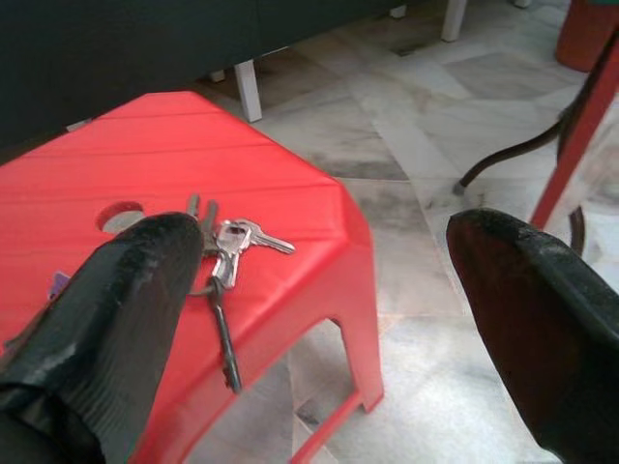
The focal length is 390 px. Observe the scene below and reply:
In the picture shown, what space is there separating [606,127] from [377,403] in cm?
46.3

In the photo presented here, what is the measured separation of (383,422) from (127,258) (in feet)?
1.98

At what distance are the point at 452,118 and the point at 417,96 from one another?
131 millimetres

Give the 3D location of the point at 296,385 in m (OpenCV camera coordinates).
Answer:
(-0.019, 0.250, 0.616)

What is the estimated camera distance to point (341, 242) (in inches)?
9.75

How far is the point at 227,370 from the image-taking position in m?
0.20

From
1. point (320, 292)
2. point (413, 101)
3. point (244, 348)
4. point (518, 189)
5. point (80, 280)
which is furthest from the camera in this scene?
point (413, 101)

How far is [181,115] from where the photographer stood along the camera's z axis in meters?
0.33

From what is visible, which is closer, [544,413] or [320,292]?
[544,413]

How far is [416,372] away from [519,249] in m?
0.61

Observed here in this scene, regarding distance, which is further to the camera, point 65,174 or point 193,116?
point 193,116

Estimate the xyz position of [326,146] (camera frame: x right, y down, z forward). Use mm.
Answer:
(45, -208, 982)

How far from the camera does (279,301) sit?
223 millimetres

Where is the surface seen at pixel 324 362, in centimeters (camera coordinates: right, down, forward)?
(2.6, 22.0, 63.7)

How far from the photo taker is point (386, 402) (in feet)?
1.96

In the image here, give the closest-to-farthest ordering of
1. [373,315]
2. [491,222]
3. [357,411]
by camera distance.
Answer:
[491,222]
[373,315]
[357,411]

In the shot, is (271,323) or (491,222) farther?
(271,323)

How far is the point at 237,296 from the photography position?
0.21 metres

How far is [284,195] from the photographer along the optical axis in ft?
0.85

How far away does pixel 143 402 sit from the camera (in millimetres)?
68

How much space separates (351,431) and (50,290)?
1.608 ft

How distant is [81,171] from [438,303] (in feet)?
1.98

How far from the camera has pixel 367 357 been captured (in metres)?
0.42
